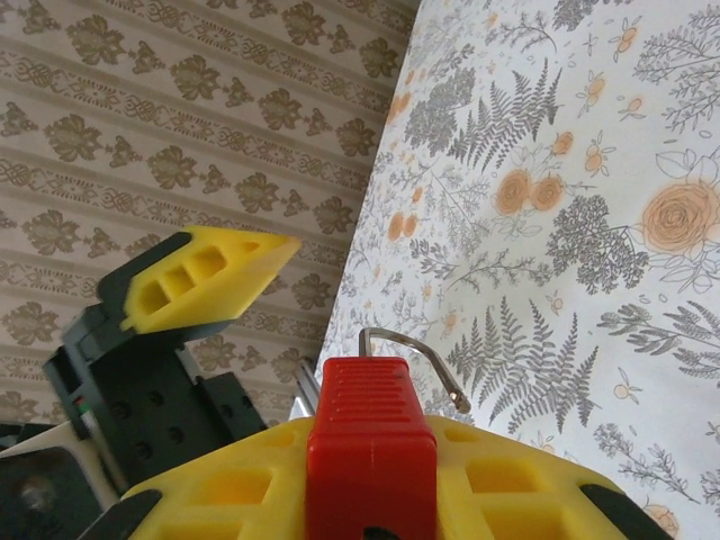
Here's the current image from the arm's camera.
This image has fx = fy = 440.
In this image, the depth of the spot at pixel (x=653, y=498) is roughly 22.3 centimeters.
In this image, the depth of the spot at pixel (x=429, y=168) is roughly 52.9 centimeters.
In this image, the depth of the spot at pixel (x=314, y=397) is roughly 71.0 centimeters.
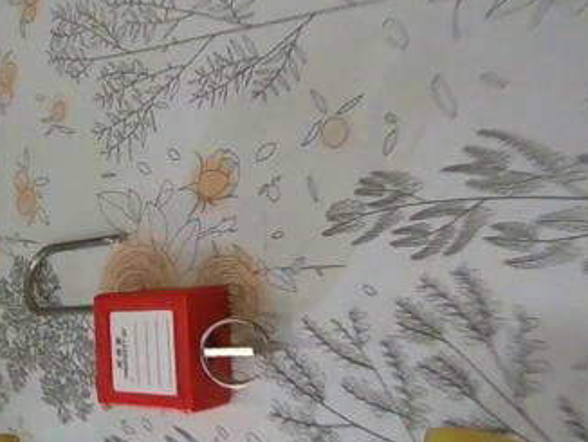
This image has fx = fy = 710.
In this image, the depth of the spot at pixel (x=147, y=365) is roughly 22.8 centimeters.
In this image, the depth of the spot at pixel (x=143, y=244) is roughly 25.9 centimeters.
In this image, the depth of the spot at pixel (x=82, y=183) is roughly 27.8 centimeters.
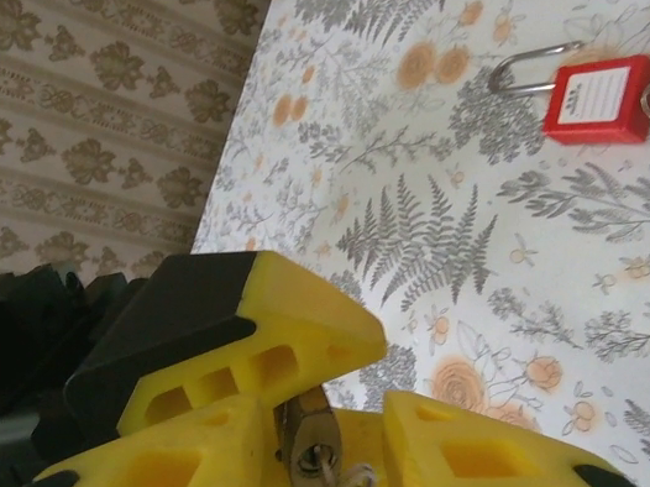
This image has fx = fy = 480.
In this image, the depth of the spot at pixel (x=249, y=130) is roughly 63.0 centimeters.
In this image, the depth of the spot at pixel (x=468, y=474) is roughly 7.4 centimeters.
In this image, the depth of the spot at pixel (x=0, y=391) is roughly 10.6 centimeters.
